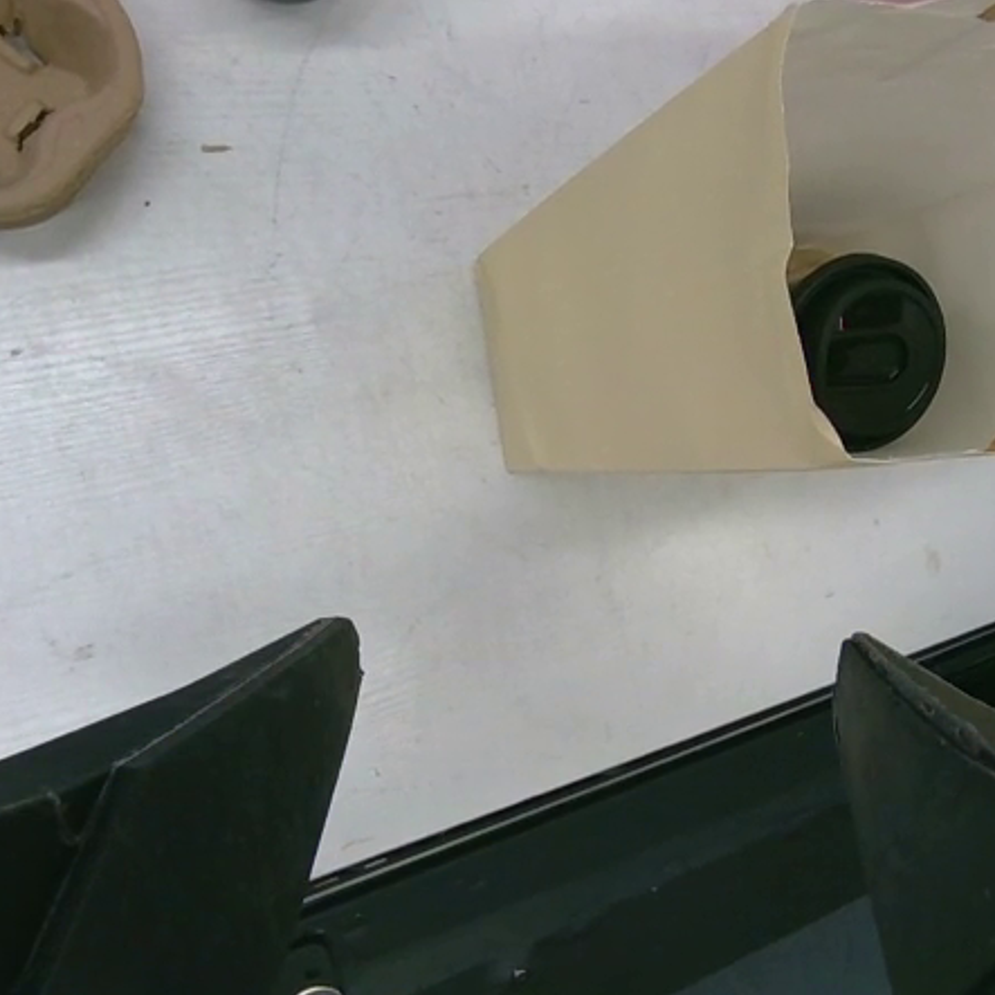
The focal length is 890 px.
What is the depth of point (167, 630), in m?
0.398
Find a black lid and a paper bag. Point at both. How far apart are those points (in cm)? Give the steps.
Black lid: at (870, 355), depth: about 39.6 cm
Paper bag: at (650, 333), depth: about 28.2 cm
Gap across the image: about 10.4 cm
Depth gap = 39.6 - 28.2 = 11.4 cm
Straight-line distance = sqrt(gap across the image^2 + depth gap^2) = sqrt(10.4^2 + 11.4^2) = 15.4 cm
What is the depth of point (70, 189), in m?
0.328
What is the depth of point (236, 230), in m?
0.399
